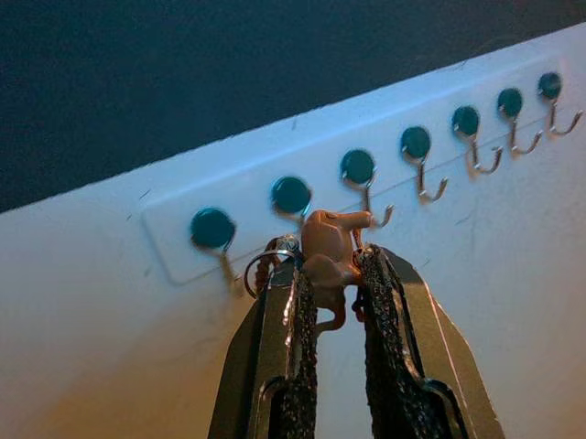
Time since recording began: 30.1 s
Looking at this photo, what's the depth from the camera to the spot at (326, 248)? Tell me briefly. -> Depth: 10.5 cm.
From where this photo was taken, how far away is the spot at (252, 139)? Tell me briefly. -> Depth: 16.5 cm.
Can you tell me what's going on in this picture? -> A dark gripper holds a small brown figure-like object with a metal ring in front of a white rack of metal hooks with teal round tops.
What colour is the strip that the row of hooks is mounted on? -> White
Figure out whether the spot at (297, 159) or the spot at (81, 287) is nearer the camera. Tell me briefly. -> The spot at (81, 287), it seems.
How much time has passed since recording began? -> 30.1 s
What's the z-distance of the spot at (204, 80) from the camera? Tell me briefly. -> Roughly 15.4 cm from the viewpoint.
